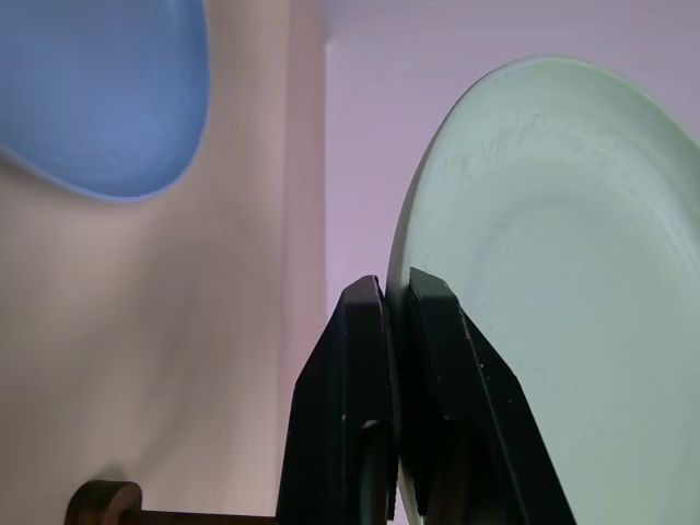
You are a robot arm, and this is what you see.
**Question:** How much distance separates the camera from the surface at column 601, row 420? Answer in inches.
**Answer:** 5.4 in

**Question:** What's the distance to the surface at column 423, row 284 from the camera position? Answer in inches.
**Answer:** 3.2 in

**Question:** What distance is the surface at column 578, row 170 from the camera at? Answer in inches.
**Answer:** 6.3 in

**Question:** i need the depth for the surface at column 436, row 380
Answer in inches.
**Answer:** 2.5 in

